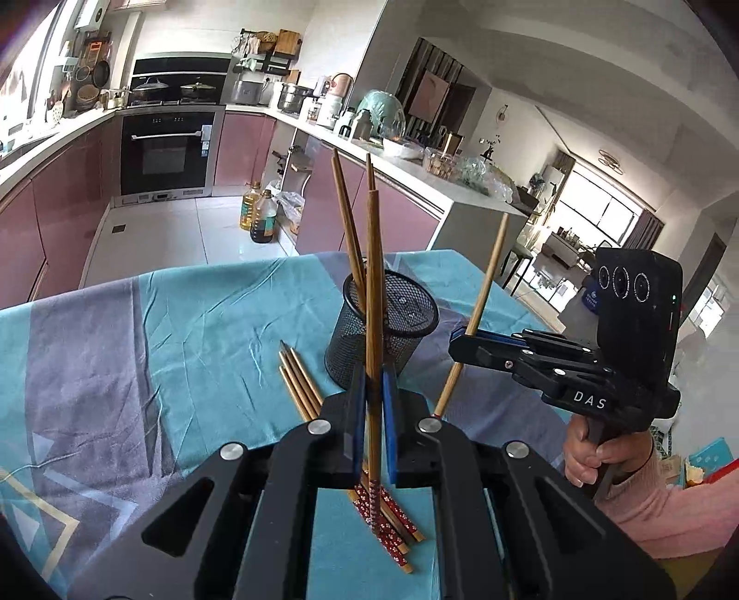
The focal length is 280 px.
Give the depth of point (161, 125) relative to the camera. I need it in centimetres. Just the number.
130.4
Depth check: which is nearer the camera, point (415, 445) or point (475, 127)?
point (415, 445)
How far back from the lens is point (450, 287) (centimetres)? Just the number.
48.9
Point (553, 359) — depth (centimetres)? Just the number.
14.4
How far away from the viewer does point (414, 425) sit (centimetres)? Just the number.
8.1
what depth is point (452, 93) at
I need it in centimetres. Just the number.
311.3
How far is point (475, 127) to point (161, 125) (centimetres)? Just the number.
420.8
